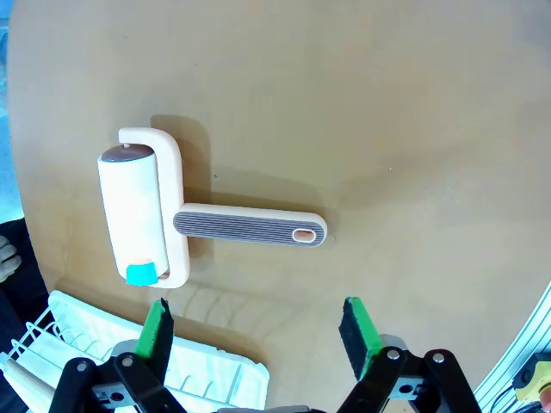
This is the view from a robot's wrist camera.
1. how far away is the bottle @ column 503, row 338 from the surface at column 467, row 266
Not in this picture
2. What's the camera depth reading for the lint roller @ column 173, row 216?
0.22 meters
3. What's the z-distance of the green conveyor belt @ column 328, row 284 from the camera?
Not visible
